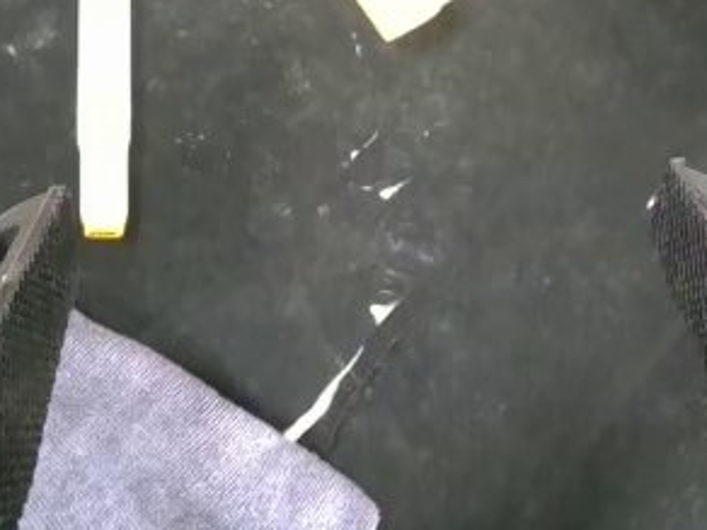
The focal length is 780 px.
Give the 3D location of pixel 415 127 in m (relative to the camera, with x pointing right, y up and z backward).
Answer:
(0.023, 0.053, -0.299)

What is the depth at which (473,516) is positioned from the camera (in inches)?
10.75

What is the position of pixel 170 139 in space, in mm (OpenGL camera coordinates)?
(-62, 42, -258)

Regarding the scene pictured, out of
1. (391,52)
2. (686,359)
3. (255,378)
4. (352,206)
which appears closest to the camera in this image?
(255,378)

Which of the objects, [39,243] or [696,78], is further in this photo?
[696,78]

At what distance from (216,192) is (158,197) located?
2.0 cm

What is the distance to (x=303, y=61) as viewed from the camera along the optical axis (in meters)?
0.285

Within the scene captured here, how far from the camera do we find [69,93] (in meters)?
0.246

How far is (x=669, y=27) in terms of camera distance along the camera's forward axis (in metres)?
0.368

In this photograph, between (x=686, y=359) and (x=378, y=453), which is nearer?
(x=378, y=453)

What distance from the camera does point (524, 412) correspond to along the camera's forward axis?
0.955ft

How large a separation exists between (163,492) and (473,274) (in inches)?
5.58

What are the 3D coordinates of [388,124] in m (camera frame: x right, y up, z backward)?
(0.013, 0.053, -0.295)

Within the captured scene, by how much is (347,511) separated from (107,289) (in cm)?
9.8

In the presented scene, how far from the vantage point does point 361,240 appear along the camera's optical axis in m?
0.279

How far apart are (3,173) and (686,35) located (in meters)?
0.308

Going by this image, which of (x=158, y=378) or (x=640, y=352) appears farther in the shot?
(x=640, y=352)

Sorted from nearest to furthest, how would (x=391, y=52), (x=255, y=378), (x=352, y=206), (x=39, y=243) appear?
1. (x=39, y=243)
2. (x=255, y=378)
3. (x=352, y=206)
4. (x=391, y=52)

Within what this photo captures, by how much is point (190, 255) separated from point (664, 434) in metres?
0.197

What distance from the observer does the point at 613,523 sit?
11.63 inches

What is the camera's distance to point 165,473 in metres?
0.206

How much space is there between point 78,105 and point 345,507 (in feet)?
0.480

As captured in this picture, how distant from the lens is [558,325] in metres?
0.306
